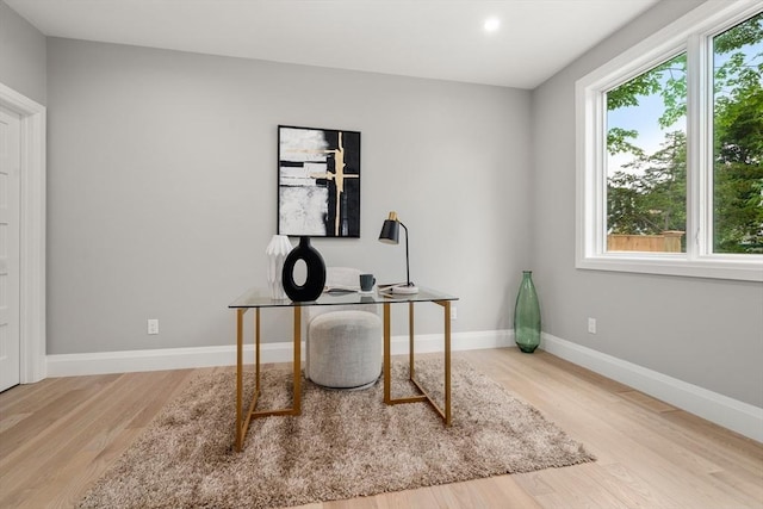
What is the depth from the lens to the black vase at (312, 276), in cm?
186.9
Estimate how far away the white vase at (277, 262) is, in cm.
192.9
